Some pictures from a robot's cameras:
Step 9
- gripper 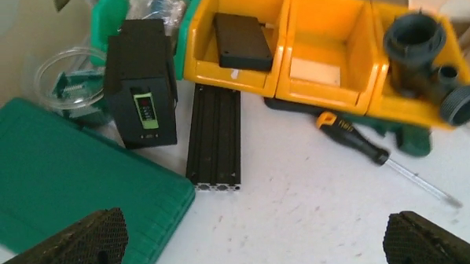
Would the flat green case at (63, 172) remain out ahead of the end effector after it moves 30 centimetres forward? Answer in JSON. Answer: {"estimate": false}
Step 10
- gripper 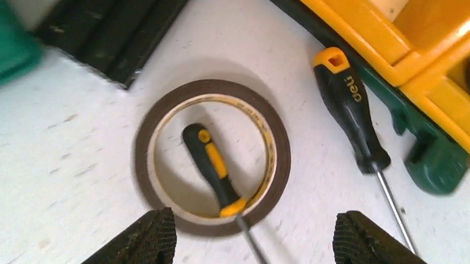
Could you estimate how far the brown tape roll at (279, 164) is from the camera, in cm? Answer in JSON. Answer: {"estimate_cm": 20.0}
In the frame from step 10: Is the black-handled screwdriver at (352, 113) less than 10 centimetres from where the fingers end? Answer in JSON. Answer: {"estimate": false}
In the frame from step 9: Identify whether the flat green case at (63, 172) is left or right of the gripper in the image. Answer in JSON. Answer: {"estimate": "left"}
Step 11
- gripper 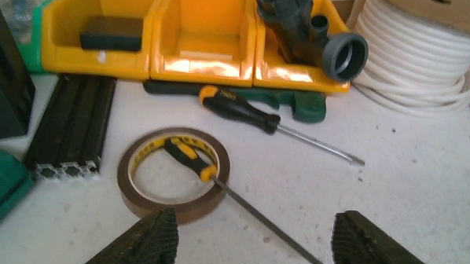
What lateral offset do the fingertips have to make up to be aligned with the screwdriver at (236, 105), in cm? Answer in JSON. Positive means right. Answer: {"right_cm": -2.6}
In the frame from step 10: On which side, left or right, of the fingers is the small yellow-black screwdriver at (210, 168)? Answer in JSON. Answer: {"estimate": "left"}
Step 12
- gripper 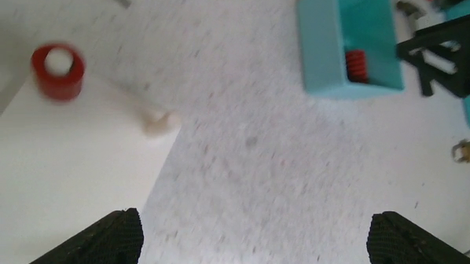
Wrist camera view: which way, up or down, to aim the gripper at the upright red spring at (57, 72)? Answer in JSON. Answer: {"estimate": "up"}
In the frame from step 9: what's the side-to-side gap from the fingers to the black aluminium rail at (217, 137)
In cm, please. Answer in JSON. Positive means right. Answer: {"right_cm": -4.9}
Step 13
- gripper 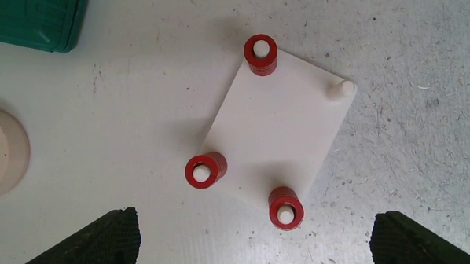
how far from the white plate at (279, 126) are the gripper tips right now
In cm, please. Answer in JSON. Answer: {"estimate_cm": 22.7}
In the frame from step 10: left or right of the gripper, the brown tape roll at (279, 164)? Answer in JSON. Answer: {"estimate": "right"}
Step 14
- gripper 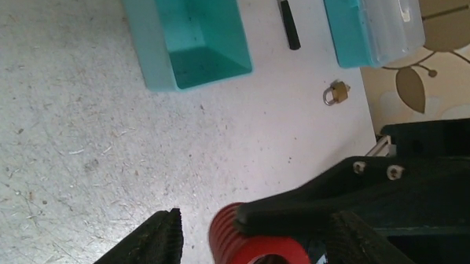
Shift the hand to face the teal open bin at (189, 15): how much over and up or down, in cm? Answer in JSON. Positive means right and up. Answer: {"right_cm": -8.8, "up_cm": 2.5}
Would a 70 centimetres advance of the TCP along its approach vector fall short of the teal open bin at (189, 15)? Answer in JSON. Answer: {"estimate": false}
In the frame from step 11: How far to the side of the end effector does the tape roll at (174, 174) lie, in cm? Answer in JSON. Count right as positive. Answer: {"right_cm": -8.1}
